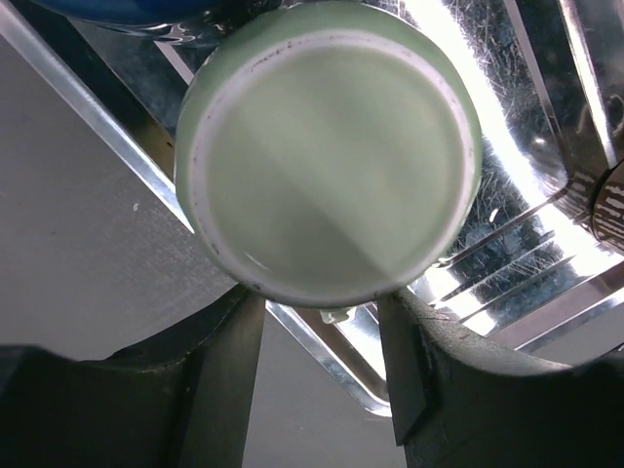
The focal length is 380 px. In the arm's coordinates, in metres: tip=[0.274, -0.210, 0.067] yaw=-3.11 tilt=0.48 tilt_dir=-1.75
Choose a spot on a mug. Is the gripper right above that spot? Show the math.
Mug: pixel (328, 145)
Spot straight below the gripper: (309, 232)
Gap right in the image: about -0.001 m
Gap up in the image: about 0.060 m
Image right, in the arm's axes = (cos(yaw), sin(yaw)) = (cos(-3.11), sin(-3.11)) = (-1.000, -0.032)
Image up, in the arm's axes = (-sin(yaw), cos(yaw)) = (0.032, -1.000)
Move = gap right * image right + gap up * image up = -0.001 * (-1.000, -0.032) + 0.060 * (0.032, -1.000) = (0.003, -0.060) m
New position = tip + move = (0.274, -0.210) + (0.003, -0.060) = (0.277, -0.270) m
Length of the move = sqrt(0.003^2 + (-0.060)^2) = 0.060 m
Lined up (within 0.02 m)? 0.060 >= 0.02, so no
